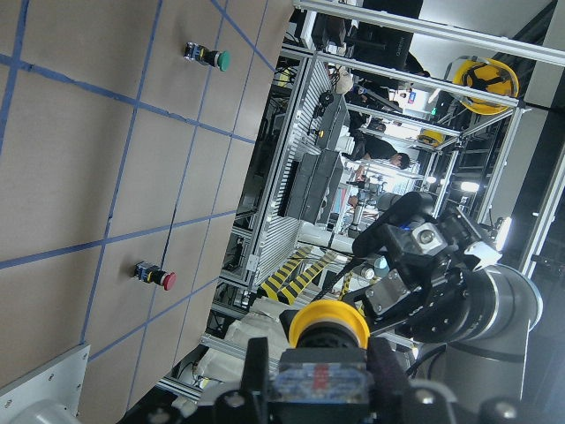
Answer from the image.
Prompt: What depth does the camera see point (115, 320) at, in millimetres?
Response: The camera is 816 millimetres from point (115, 320).

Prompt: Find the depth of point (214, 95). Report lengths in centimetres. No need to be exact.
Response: Estimated at 95 centimetres.

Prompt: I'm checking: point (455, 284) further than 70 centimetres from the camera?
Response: no

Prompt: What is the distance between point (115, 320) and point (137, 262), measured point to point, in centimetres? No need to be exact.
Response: It comes to 12 centimetres.

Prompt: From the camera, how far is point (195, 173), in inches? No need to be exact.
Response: Depth: 38 inches.

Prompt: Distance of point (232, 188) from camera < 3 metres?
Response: yes

